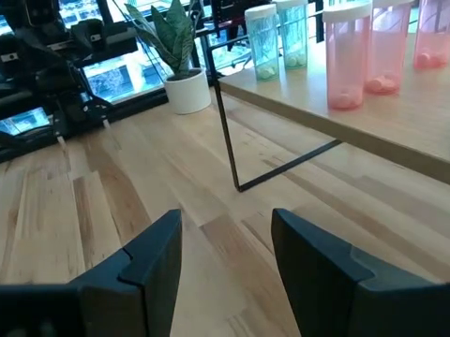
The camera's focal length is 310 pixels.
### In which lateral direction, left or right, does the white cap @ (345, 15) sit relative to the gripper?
right

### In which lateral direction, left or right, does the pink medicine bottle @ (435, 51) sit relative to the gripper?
right

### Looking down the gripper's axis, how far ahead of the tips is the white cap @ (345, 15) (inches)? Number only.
3.7

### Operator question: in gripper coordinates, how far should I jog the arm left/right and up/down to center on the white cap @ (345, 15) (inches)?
2.8 right, then 3.0 up

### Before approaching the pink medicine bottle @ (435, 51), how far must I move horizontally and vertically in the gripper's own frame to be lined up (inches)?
6.3 right, then 2.3 up

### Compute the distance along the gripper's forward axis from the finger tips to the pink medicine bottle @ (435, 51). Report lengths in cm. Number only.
14.3

